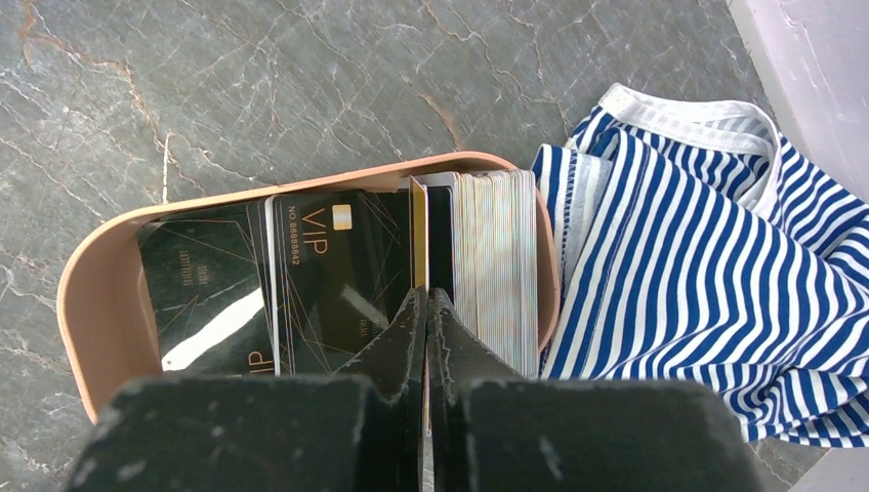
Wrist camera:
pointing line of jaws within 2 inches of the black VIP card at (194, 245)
no
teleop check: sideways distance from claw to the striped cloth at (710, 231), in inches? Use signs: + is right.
+5.6
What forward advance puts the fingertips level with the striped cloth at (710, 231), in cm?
6.5
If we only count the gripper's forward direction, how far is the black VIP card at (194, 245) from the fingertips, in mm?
35
